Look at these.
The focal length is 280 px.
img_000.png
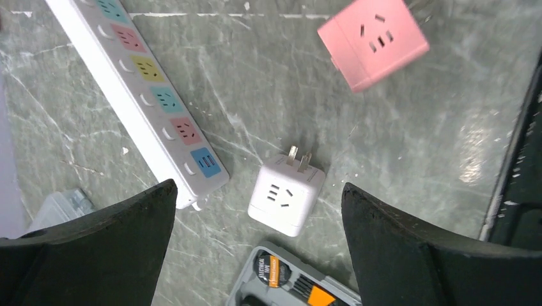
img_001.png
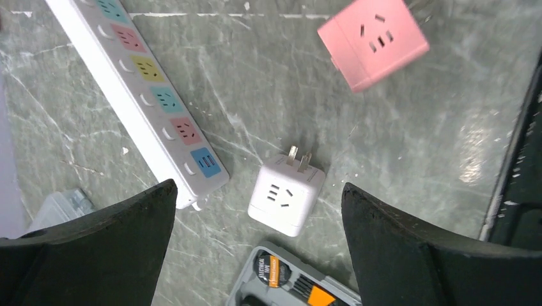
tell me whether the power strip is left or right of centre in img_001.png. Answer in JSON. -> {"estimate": "left"}
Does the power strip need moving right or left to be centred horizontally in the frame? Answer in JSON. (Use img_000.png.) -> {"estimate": "right"}
